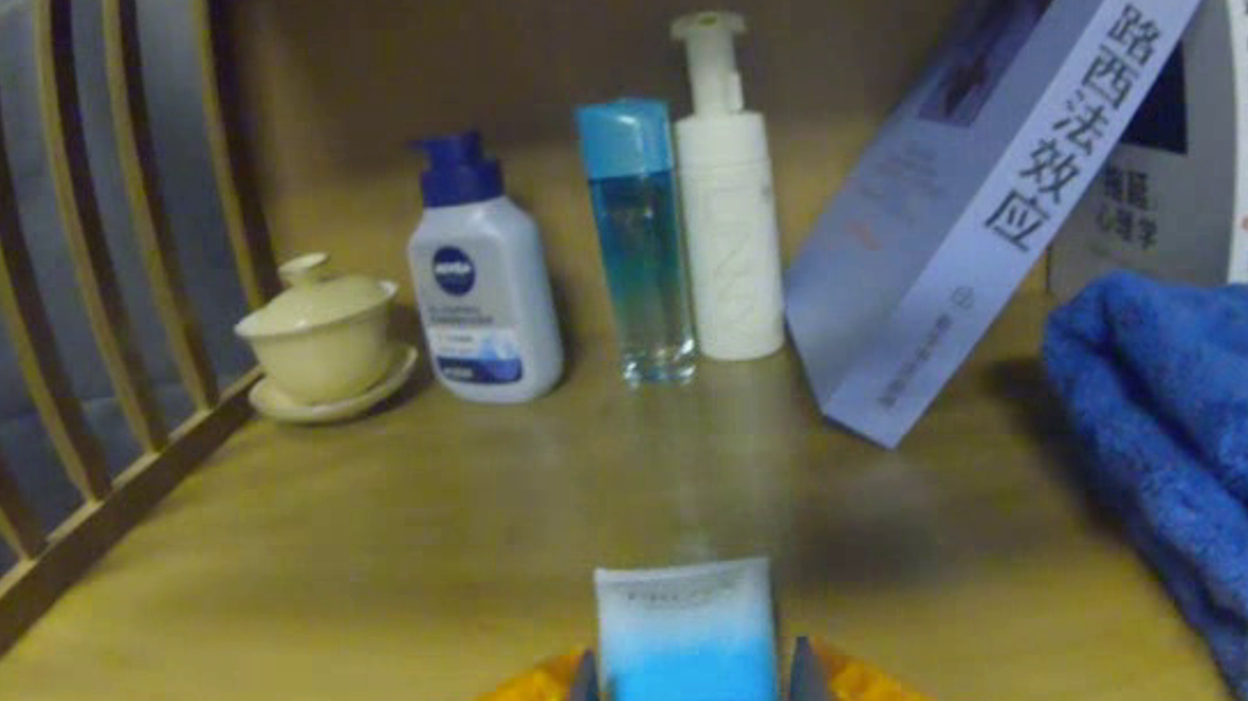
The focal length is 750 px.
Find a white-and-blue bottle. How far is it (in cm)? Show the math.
Position in the image: (470, 253)
Endpoints: (414, 281), (543, 256)
Apparent size = √((543 − 414)² + (281 − 256)²) = 131 px
Actual size ≈ 5.6 cm
Depth = focal length × actual size ÷ apparent size = 750 × 5.6 ÷ 131 = 32.1 cm
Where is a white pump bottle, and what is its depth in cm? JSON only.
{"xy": [727, 155], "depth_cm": 29.8}
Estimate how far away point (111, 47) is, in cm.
24.6
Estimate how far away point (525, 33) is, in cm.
32.4
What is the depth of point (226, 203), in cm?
34.4
